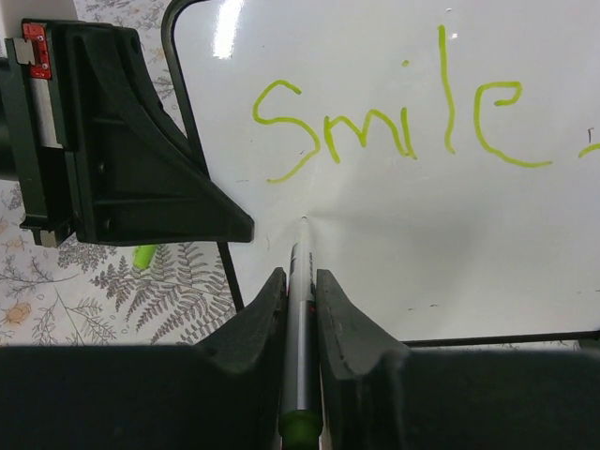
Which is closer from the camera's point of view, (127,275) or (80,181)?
(80,181)

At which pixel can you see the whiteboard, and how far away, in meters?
(504, 225), 0.207 meters

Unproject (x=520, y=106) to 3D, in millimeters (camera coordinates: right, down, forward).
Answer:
(99, -53, 180)

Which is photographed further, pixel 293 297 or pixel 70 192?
pixel 70 192

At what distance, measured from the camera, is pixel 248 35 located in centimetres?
18.4

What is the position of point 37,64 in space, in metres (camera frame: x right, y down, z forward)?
(-0.108, -0.066, 0.166)

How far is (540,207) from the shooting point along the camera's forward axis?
20.0 centimetres

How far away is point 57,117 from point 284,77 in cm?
10.1

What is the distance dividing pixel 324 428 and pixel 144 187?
16.1 centimetres

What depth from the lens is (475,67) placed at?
0.176 m

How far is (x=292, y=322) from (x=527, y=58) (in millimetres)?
152

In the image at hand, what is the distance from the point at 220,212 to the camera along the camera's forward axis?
0.712ft

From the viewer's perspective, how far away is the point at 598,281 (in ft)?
0.709

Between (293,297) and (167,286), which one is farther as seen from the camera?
(167,286)

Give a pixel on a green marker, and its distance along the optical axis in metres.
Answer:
(302, 309), 0.118 metres

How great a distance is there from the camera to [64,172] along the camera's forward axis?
19.5 centimetres

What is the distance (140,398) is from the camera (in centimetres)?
3.2

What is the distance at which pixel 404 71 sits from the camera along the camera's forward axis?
0.593 feet

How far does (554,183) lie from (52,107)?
0.758 feet
